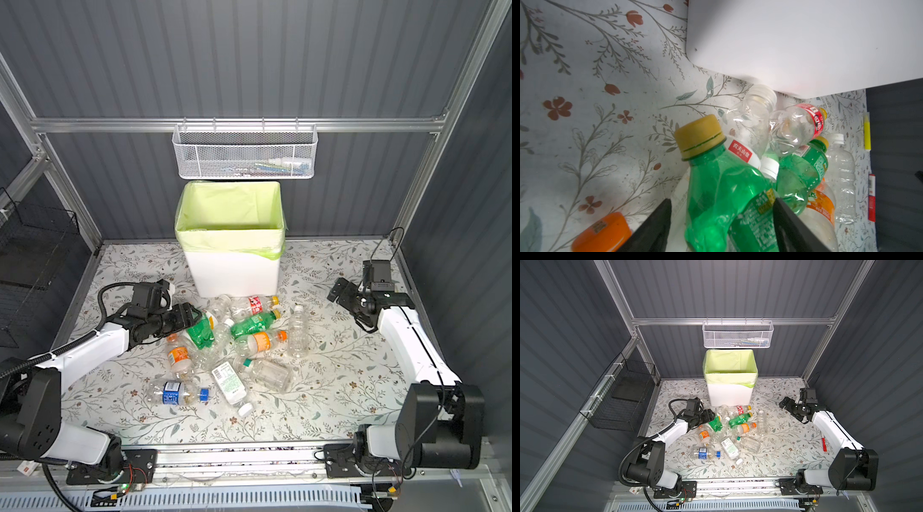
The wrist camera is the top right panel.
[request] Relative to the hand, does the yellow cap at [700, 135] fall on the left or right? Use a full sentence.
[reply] To line up with the yellow cap at [700, 135], the gripper must shift left.
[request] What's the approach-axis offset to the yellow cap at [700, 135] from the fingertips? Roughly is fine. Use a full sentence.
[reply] To be level with the yellow cap at [700, 135], the gripper must still advance 1 cm.
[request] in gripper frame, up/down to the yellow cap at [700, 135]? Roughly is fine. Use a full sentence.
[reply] In the gripper frame, the yellow cap at [700, 135]'s up/down displacement from the approach line is 5 cm up.
